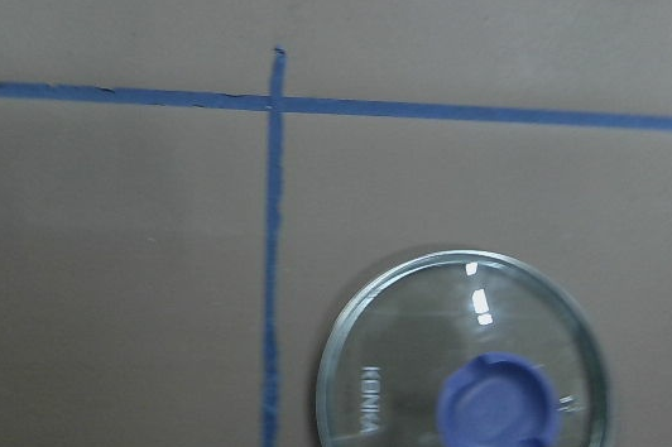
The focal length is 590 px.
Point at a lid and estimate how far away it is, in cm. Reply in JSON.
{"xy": [461, 398], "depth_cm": 30.0}
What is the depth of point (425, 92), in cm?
37.4
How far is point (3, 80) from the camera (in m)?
0.352
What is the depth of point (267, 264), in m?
0.350
